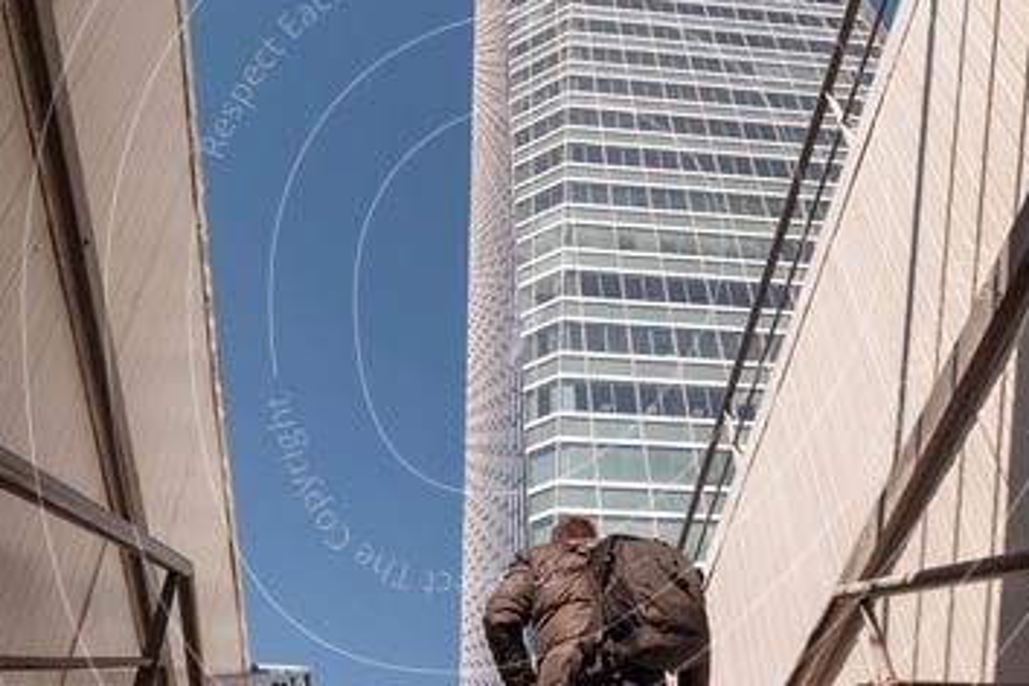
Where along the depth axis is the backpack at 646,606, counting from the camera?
353.9 centimeters

